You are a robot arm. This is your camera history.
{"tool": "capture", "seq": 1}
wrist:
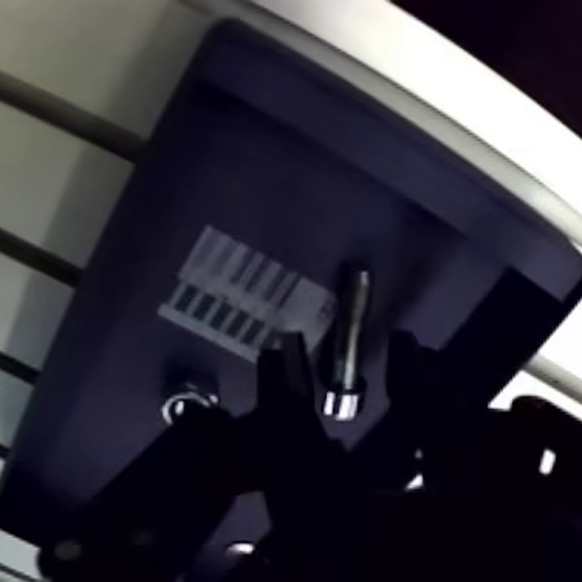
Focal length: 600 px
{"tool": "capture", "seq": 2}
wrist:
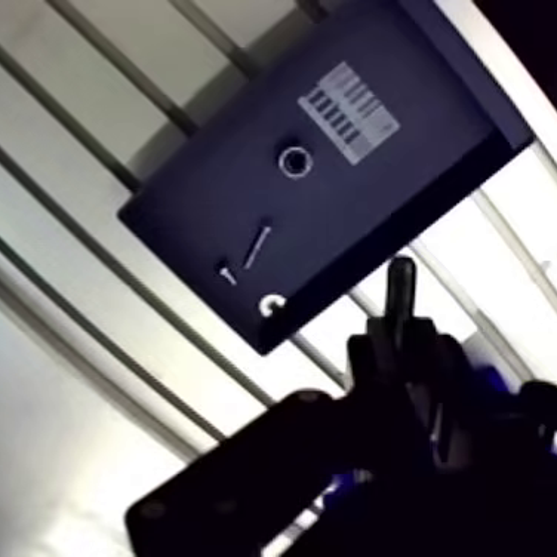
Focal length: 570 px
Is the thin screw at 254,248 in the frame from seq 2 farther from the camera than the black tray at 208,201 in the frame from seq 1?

Yes

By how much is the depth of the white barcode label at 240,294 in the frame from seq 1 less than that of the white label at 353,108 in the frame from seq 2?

12.4 cm

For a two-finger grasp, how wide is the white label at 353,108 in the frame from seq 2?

5.0 cm

